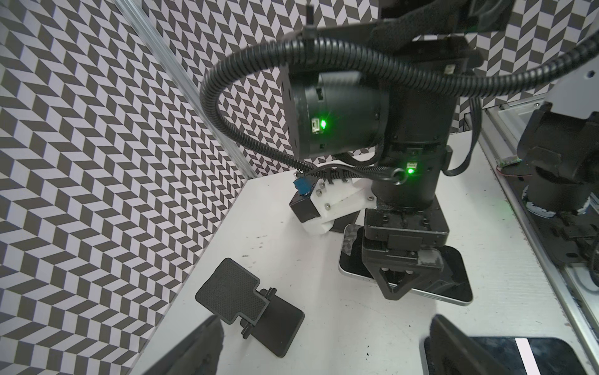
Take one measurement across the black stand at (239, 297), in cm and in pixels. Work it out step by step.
Actual size ≈ 15.6 cm
Endpoints: (211, 275), (292, 339)
Apparent size = √((292 - 211)² + (339 - 275)²) = 103 px
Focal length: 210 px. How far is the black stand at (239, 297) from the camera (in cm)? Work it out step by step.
Distance from the camera = focal length · actual size / apparent size = 210 · 15.6 / 103 = 31.8 cm
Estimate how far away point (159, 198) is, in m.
0.52
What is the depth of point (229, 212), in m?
0.65
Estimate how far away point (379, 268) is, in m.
0.18
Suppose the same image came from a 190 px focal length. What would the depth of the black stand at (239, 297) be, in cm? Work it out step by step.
Distance from the camera = focal length · actual size / apparent size = 190 · 15.6 / 103 = 28.8 cm
